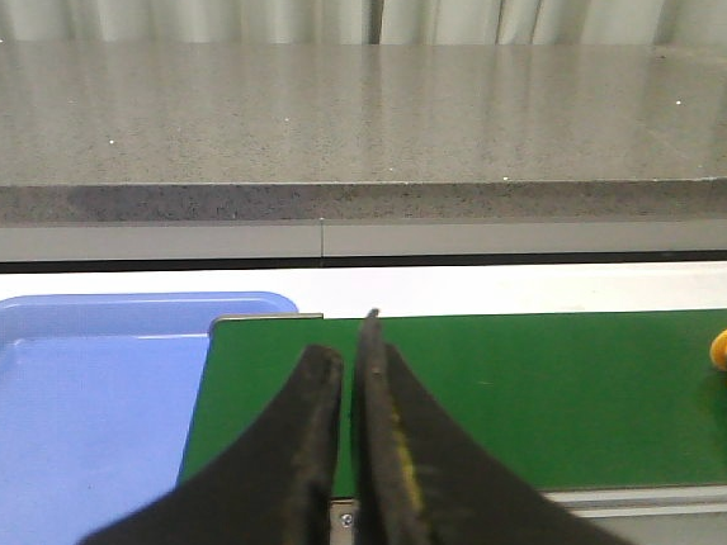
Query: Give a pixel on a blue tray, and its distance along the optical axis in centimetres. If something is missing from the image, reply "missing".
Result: (x=60, y=410), 46 centimetres
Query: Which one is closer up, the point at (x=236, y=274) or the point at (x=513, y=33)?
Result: the point at (x=236, y=274)
